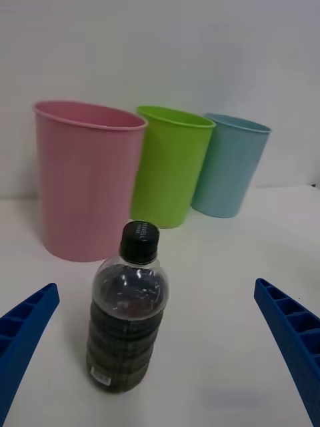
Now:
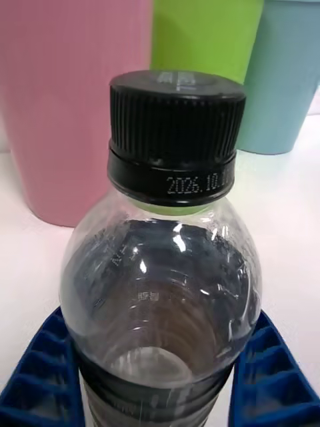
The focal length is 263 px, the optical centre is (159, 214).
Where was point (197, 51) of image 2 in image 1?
[169, 153]
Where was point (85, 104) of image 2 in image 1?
[98, 190]
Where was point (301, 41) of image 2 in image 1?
[238, 149]
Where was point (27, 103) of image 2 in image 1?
[63, 186]
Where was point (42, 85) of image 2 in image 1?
[75, 178]
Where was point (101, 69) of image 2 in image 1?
[110, 173]
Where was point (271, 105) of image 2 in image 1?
[220, 184]
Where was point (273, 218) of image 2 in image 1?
[211, 265]
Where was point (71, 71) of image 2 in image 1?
[94, 173]
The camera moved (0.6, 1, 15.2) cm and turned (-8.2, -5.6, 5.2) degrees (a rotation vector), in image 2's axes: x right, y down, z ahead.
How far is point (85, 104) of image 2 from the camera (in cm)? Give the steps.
In image 1: (98, 190)
Lens distortion: small
With the camera's turn undone = (98, 190) rotated by (8.2, 5.6, -5.2) degrees = (120, 157)
Shift in y = 157 − 104 = 53 px
Pixels from centre = 157 − 214 = -57 px
Depth = (focal length × move down − pixels from centre × move ahead) / shift = (263 × 1 − (-57) × 15.2) / 53 = (263 − (-866.4)) / 53 = 1129.4 / 53 = 21.3 cm
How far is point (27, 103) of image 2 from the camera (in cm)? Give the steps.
In image 1: (63, 186)
Lens distortion: small
With the camera's turn undone = (63, 186) rotated by (8.2, 5.6, -5.2) degrees = (86, 156)
Shift in x = 86 − 27 = 59 px
Pixels from centre = 86 − 159 = -73 px
Depth = (focal length × move right − pixels from centre × move ahead) / shift = (263 × 0.6 − (-73) × 15.2) / 59 = (157.8 − (-1109.6)) / 59 = 1267.4 / 59 = 21.5 cm
